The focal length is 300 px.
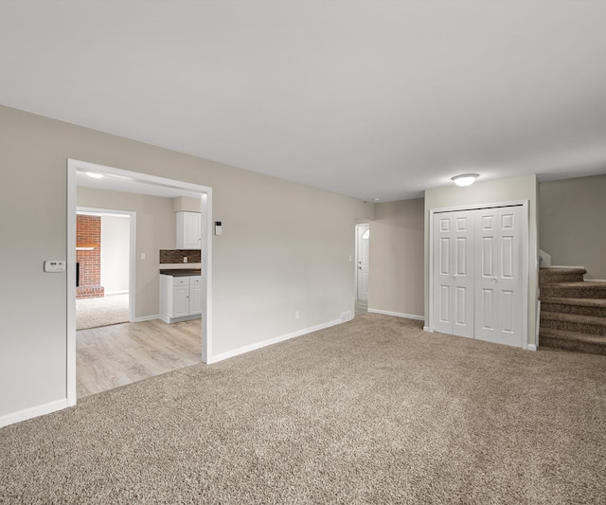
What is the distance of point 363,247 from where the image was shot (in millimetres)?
8477

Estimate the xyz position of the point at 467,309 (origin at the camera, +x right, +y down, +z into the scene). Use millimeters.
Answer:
(2630, 909, 4754)

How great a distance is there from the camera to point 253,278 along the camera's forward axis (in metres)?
4.19

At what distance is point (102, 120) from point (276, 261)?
2706 millimetres

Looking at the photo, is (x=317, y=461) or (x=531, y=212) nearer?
(x=317, y=461)

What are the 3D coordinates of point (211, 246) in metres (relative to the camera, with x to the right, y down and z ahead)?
(-1.12, -0.07, 3.65)

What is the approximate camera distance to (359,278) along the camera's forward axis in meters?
8.51

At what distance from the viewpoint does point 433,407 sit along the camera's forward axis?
8.55 feet

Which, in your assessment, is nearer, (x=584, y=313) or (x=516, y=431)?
(x=516, y=431)

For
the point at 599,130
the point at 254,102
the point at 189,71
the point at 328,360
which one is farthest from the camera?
the point at 328,360

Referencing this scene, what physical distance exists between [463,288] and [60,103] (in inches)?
213

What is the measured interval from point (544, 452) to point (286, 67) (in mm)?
3068

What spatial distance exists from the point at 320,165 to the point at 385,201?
119 inches

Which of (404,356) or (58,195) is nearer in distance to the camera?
(58,195)

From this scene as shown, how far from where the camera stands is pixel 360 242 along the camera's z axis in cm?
848

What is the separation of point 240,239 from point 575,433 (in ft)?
12.2

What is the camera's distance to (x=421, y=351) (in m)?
4.07

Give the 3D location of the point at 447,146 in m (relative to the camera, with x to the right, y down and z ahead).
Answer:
(1.51, -1.11, 3.11)

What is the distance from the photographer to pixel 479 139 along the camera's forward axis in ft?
9.59

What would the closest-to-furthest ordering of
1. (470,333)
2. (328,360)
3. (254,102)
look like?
(254,102) < (328,360) < (470,333)

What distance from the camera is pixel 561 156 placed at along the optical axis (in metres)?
3.41

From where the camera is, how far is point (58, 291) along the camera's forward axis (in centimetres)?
255

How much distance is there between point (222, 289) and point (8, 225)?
2053 mm
